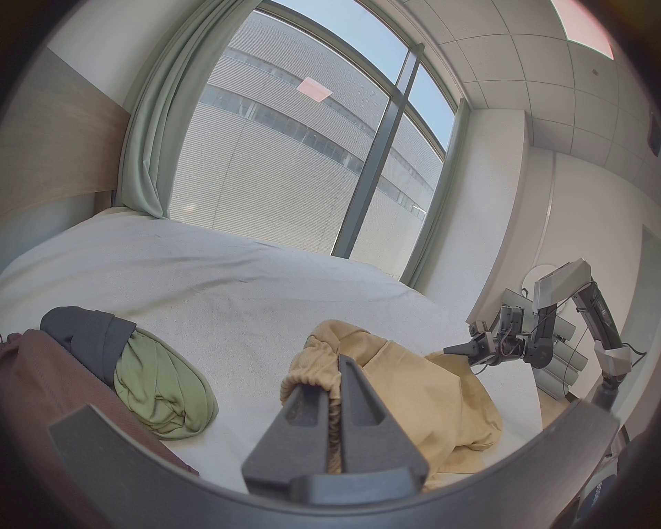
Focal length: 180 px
camera to the surface at (414, 270) distance pls
Use m.
Roughly 1.93 m.
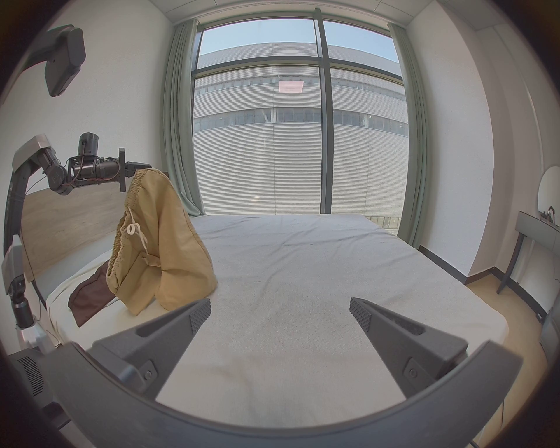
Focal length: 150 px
camera to the surface at (362, 133) distance pls
Use m.
Roughly 1.26 m.
